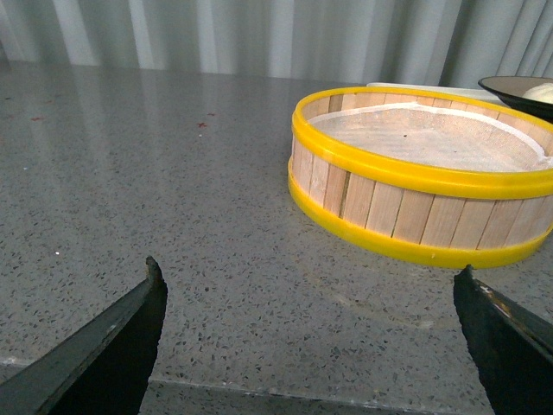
<question>Find the depth of the yellow-rimmed steamer basket @ (416, 212). A rough figure will do.</question>
<answer>Approximately 21 cm.</answer>
<question>From the wrist camera, does the yellow-rimmed steamer basket @ (416, 212) show up left or right of the gripper?</question>
<answer>Right for the yellow-rimmed steamer basket @ (416, 212).</answer>
